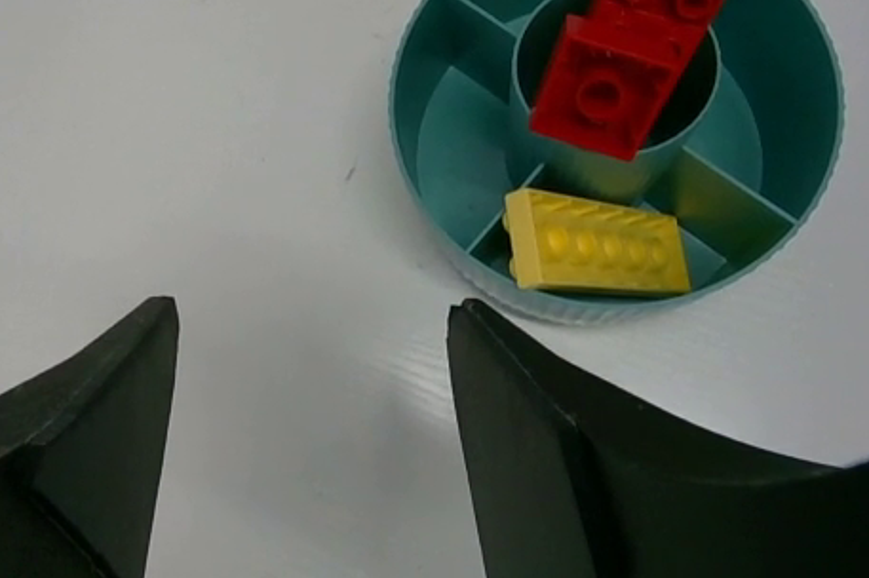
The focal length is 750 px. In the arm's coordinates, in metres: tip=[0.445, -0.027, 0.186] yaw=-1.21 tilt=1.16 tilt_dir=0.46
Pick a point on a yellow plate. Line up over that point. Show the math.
Yellow plate: at (594, 246)
Spot straight below the gripper: (412, 380)
Error right in the picture ≈ 0.072 m
Error up in the picture ≈ 0.038 m
Picture right, in the arm's axes = (cos(yaw), sin(yaw)) = (cos(-1.21), sin(-1.21)) = (0.353, -0.936)
Picture up, in the arm's axes = (-sin(yaw), cos(yaw)) = (0.936, 0.353)
Move = error right * picture right + error up * picture up = 0.072 * (0.353, -0.936) + 0.038 * (0.936, 0.353) = (0.061, -0.054) m
Goal = tip + move = (0.445, -0.027) + (0.061, -0.054) = (0.506, -0.081) m
Distance to move = sqrt(0.061^2 + (-0.054)^2) = 0.081 m
Lined up before the move (within 0.02 m)? 0.081 >= 0.02, so no
